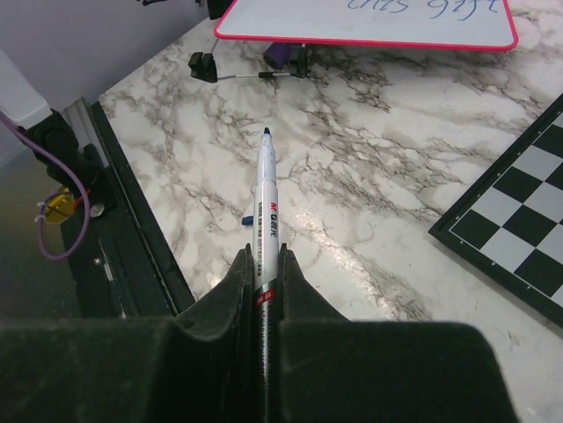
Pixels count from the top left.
Locate the white marker and estimate the distance from the camera (millimeters). Don't guess: give "NOT_FOUND" if it isn't shown.
Answer:
(x=266, y=189), 140 millimetres
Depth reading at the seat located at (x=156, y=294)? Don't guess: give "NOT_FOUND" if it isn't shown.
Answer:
NOT_FOUND
